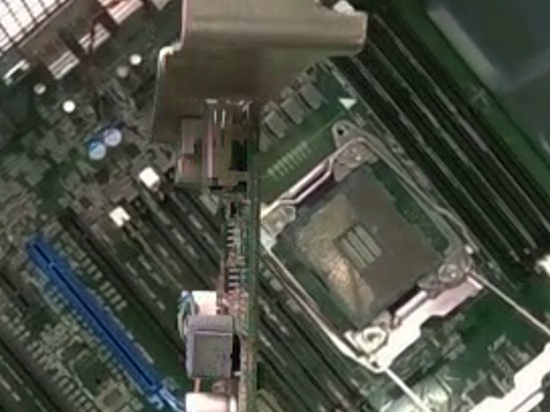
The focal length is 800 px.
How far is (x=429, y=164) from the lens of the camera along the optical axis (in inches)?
15.11

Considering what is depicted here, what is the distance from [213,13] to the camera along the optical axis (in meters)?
0.119

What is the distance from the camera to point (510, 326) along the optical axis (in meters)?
0.387

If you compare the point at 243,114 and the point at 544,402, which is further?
the point at 544,402

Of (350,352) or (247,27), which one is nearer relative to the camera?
(247,27)

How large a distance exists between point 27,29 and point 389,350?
8.30 inches

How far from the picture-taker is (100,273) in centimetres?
36.4

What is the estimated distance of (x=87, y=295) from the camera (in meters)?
0.362

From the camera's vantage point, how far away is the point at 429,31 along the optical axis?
392mm

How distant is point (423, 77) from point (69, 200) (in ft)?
0.565

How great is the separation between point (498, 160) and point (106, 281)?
0.623 ft

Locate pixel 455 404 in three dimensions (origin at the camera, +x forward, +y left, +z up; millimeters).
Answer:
(379, -84, -94)

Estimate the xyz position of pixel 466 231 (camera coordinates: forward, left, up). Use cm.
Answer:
(38.5, -8.7, -1.3)

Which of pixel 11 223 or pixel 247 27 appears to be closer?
pixel 247 27

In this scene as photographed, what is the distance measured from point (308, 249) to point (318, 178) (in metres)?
0.033

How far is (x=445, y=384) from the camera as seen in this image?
0.380 meters

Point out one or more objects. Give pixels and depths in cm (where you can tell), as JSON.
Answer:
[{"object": "bracket", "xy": [253, 11]}, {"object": "motherboard", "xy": [21, 408], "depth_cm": 35.5}, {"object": "processor socket", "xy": [373, 243], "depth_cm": 38.1}]

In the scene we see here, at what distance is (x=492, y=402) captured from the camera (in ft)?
1.095
